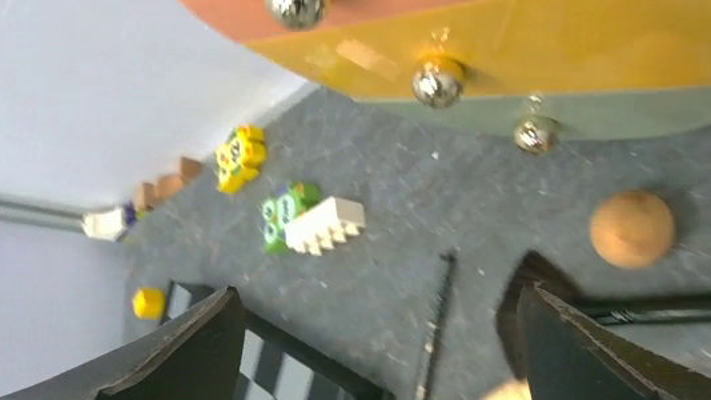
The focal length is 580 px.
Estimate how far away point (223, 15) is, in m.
0.250
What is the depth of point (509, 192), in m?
0.370
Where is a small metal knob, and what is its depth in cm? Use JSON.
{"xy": [437, 80], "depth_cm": 23.1}
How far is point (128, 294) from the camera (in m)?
0.777
